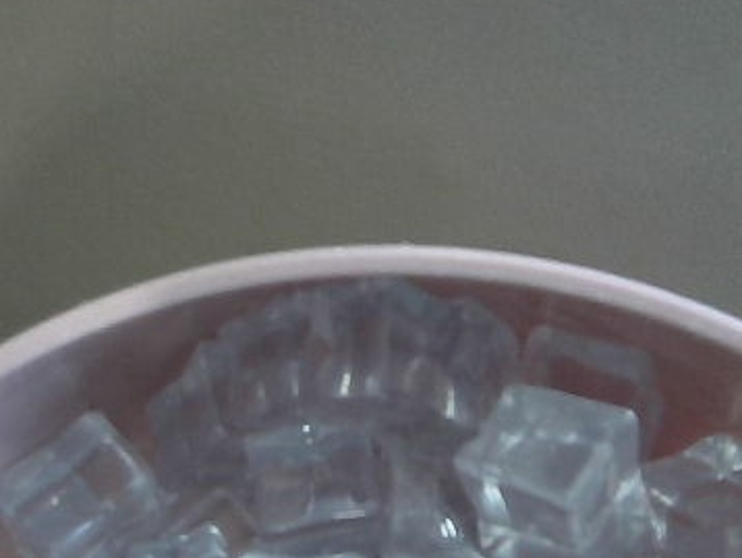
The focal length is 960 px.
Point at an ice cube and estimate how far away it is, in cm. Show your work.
Pixel: (79, 496)
Edge pixels: (36, 452), (121, 556)
Apparent size = sqrt((121 - 36)**2 + (556 - 452)**2) = 134 px
Actual size ~ 2.5 cm
Depth = focal length * actual size / apparent size = 960 * 2.5 / 134 = 17.9 cm
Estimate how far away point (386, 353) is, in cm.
15.1
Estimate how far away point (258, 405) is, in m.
0.166
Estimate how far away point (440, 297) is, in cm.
14.7
